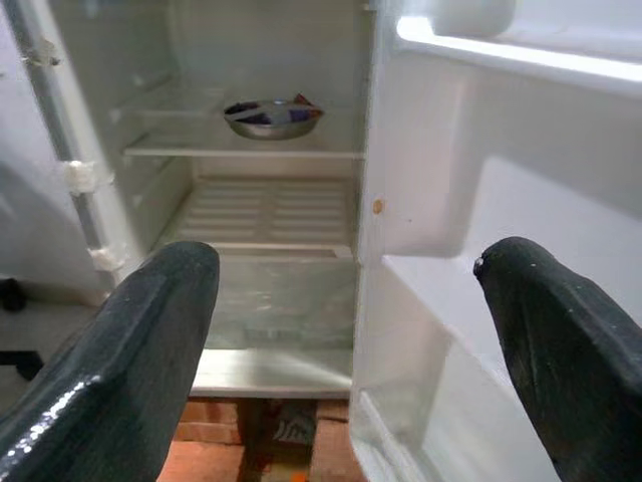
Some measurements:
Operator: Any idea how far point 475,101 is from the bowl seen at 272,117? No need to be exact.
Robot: 0.36 m
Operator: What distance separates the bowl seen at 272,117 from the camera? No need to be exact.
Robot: 0.61 m
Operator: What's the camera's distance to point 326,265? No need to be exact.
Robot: 0.65 m
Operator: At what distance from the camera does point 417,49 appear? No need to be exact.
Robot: 0.28 m
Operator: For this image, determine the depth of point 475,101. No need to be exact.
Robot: 0.32 m
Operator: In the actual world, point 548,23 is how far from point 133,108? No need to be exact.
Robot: 0.50 m
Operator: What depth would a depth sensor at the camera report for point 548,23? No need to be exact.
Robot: 0.25 m
